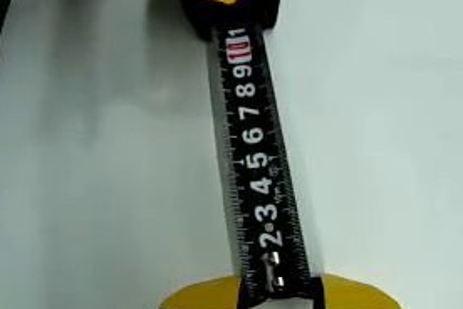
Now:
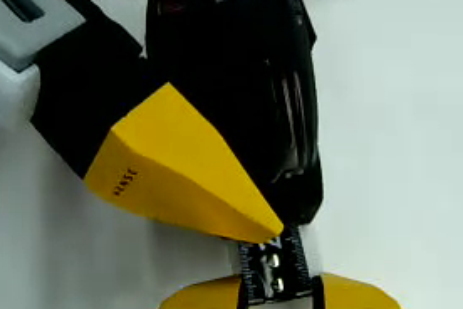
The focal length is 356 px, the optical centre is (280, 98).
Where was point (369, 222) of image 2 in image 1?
[325, 38]
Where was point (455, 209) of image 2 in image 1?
[402, 34]
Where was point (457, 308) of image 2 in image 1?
[408, 116]
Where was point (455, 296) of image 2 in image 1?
[405, 105]
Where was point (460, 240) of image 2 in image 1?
[407, 59]
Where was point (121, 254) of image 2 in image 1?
[116, 75]
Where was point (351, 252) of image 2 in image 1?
[309, 60]
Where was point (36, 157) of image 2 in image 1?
[47, 18]
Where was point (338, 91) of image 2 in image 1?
out of view
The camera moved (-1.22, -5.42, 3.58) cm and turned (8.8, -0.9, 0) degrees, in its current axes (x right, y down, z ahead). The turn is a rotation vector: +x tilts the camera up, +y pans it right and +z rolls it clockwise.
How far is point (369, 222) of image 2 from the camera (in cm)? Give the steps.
Match in image 1: (325, 38)
Lens distortion: too large to triangulate
Depth by eye ~ 13.8 cm
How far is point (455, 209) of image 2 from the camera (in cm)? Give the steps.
Match in image 1: (402, 34)
Lens distortion: too large to triangulate
Depth by eye ~ 13.7 cm
